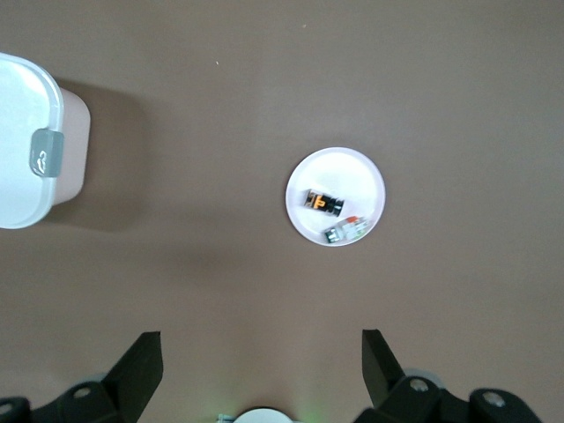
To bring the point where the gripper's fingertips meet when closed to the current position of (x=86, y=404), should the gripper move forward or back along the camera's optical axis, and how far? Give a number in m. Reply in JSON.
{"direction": "back", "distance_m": 0.066}

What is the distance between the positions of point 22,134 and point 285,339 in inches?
22.26

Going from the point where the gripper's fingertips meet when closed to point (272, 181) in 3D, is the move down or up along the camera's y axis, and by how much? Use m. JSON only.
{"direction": "up", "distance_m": 0.118}

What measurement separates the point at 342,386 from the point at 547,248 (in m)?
0.505

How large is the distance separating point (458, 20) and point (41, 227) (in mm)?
862

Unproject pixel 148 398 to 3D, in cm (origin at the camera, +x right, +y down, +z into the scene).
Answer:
(-5.3, 7.3, 13.2)

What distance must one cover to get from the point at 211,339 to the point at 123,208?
31.2cm

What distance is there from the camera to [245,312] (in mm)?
682

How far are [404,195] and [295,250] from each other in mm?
236

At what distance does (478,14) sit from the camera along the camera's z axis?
0.607 meters

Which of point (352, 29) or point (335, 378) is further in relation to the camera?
point (335, 378)

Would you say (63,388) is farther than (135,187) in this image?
Yes

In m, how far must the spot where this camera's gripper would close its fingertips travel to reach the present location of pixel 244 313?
0.542

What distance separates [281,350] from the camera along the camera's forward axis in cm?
69.7

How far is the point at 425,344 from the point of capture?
705 mm

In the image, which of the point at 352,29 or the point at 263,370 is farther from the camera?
the point at 263,370

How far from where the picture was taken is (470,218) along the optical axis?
666mm

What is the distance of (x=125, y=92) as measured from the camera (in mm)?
610

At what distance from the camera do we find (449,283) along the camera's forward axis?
0.686 m

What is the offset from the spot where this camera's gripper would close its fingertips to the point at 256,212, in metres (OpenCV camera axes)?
(-0.041, -0.060, 0.488)

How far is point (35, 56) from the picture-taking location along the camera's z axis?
59.5 cm

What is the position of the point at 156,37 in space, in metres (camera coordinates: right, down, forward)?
(-0.225, -0.310, 0.597)

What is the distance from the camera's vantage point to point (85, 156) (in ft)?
2.044

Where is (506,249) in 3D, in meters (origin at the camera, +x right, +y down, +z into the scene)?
(0.446, 0.074, 0.678)

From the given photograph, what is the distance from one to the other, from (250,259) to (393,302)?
301mm
